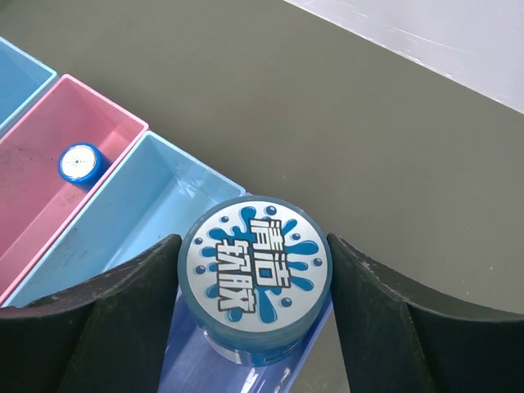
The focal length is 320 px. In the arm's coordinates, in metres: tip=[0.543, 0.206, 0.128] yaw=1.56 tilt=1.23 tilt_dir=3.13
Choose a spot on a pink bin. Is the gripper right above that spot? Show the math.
Pink bin: pixel (38, 204)
Spot straight below the gripper: (254, 242)
Error right in the image ≈ -0.169 m
Error up in the image ≈ 0.049 m
Image right, in the arm's axes = (cos(yaw), sin(yaw)) = (cos(1.56), sin(1.56)) = (0.011, 1.000)
Image up, in the arm's axes = (-sin(yaw), cos(yaw)) = (-1.000, 0.011)
Move = error right × image right + error up × image up = -0.169 × (0.011, 1.000) + 0.049 × (-1.000, 0.011) = (-0.051, -0.168) m
New position = tip + move = (0.543, 0.206) + (-0.051, -0.168) = (0.492, 0.038) m
Length of the move = √((-0.051)² + (-0.168)²) = 0.176 m
Lined up (within 0.02 m)? 0.176 ≥ 0.02, so no
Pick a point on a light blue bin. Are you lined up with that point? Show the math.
Light blue bin: pixel (26, 78)
Spot straight below the gripper: (254, 242)
Error right in the image ≈ -0.184 m
Error up in the image ≈ 0.145 m
Image right, in the arm's axes = (cos(yaw), sin(yaw)) = (cos(1.56), sin(1.56)) = (0.011, 1.000)
Image up, in the arm's axes = (-sin(yaw), cos(yaw)) = (-1.000, 0.011)
Move = error right × image right + error up × image up = -0.184 × (0.011, 1.000) + 0.145 × (-1.000, 0.011) = (-0.147, -0.182) m
New position = tip + move = (0.543, 0.206) + (-0.147, -0.182) = (0.396, 0.024) m
Length of the move = √((-0.147)² + (-0.182)²) = 0.234 m
Lined up (within 0.02 m)? 0.234 ≥ 0.02, so no
